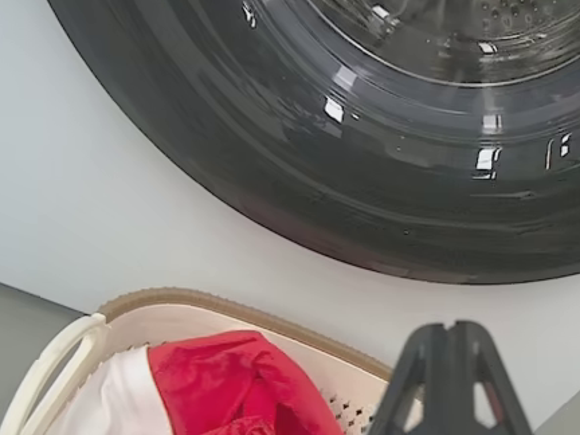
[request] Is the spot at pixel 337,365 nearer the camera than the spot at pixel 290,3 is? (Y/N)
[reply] N
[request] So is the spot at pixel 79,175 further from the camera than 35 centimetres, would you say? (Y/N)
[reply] Y
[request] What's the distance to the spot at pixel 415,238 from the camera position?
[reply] about 44.7 centimetres
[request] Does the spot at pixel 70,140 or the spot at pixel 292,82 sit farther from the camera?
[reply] the spot at pixel 70,140
